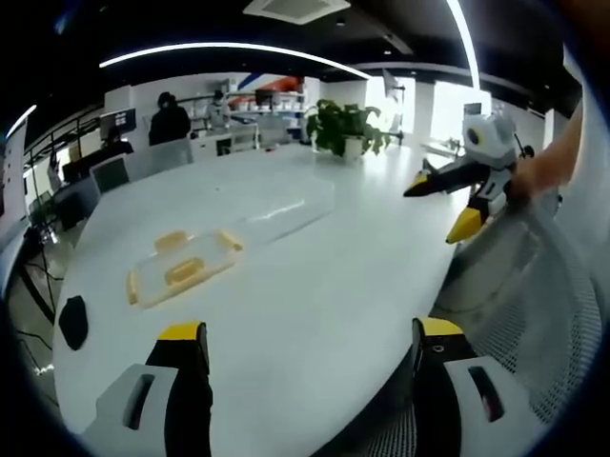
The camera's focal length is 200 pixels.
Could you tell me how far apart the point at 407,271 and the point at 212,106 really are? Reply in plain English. Straight-line distance, the point at 407,271 to the point at 212,106: 5066 mm.
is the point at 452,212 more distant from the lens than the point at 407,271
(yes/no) yes
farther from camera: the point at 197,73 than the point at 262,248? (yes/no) yes
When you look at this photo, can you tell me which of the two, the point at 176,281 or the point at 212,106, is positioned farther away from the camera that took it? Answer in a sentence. Ranking the point at 176,281 and the point at 212,106 by depth, the farther comes out as the point at 212,106.
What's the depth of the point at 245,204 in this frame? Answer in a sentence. The camera is separated from the point at 245,204 by 455 mm.
